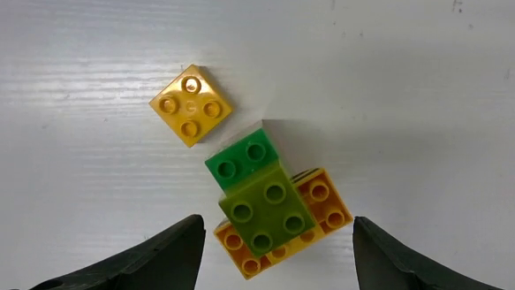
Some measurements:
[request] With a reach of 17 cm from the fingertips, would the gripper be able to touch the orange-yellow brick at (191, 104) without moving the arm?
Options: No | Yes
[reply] Yes
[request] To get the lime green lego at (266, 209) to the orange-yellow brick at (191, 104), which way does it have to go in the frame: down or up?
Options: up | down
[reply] up
